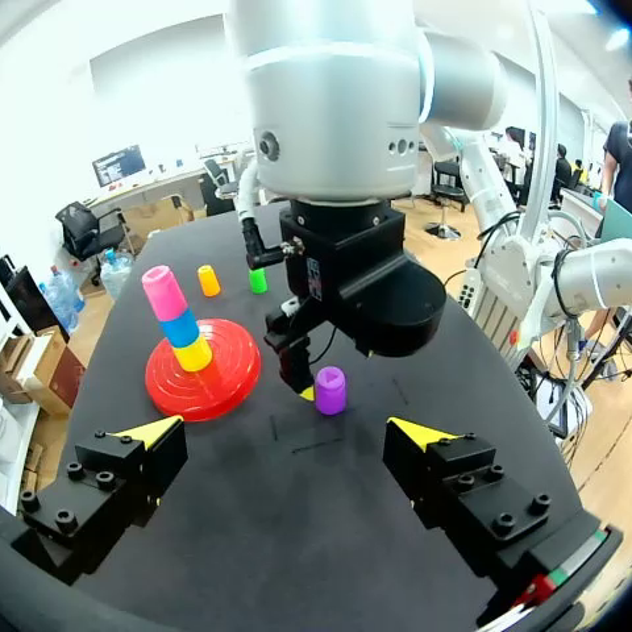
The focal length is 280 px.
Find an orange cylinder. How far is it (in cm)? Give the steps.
Pixel: (210, 279)
Opposite edges: (204, 264), (213, 296)
Apparent size = sqrt((213 - 204)**2 + (296 - 264)**2) = 33 px
True size ~ 6.6 cm
Depth = focal length * true size / apparent size = 280 * 6.6 / 33 = 56.0 cm
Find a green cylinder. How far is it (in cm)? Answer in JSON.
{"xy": [258, 279], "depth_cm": 50.6}
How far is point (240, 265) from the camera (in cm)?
61.0
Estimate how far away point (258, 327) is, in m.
0.447
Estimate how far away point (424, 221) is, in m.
2.454
